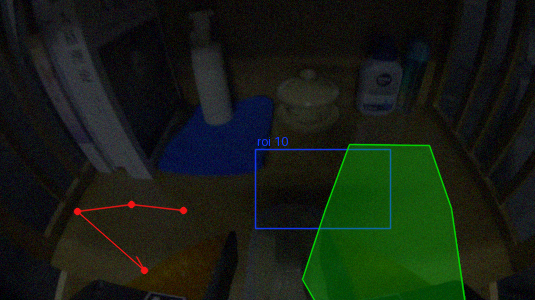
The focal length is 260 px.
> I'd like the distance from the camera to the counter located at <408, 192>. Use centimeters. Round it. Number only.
27
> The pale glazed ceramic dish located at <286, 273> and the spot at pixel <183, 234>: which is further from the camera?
spot at pixel <183, 234>
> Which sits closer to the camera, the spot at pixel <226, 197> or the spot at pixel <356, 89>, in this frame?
spot at pixel <226, 197>
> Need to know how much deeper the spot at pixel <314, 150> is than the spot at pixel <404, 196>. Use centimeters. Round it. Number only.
8
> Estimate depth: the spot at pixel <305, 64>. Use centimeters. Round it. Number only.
36
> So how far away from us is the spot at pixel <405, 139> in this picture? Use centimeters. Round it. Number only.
34
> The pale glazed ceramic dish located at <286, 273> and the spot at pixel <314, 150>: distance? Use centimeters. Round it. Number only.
21
